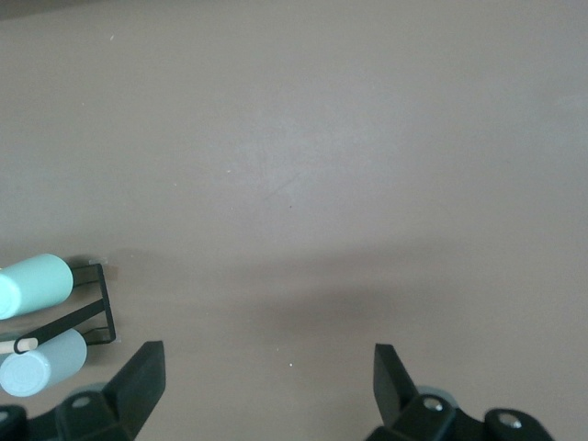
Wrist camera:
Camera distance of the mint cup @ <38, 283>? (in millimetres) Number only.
450
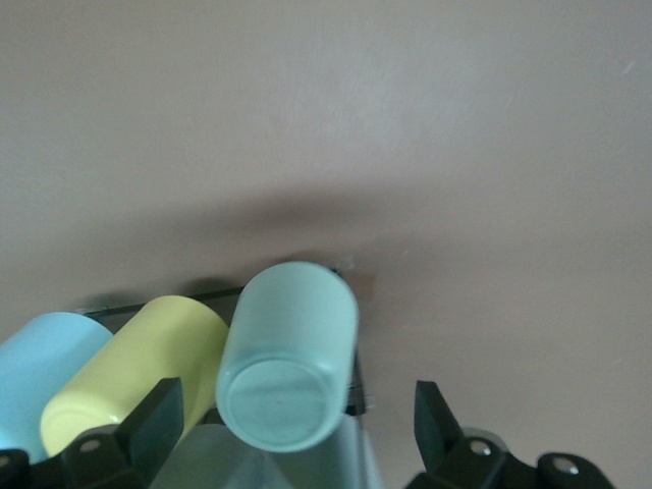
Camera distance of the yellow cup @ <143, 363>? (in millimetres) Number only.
199
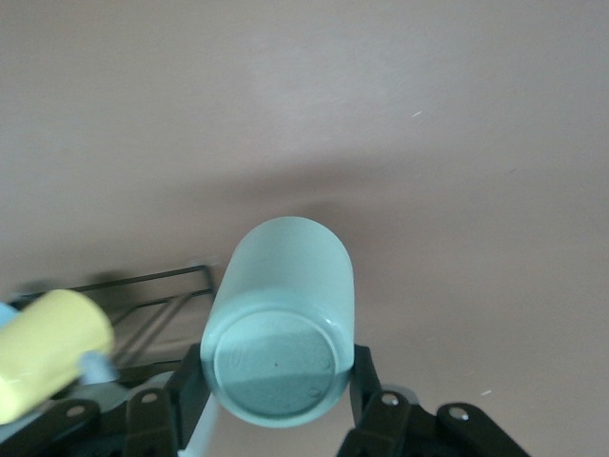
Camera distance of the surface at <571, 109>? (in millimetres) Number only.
342
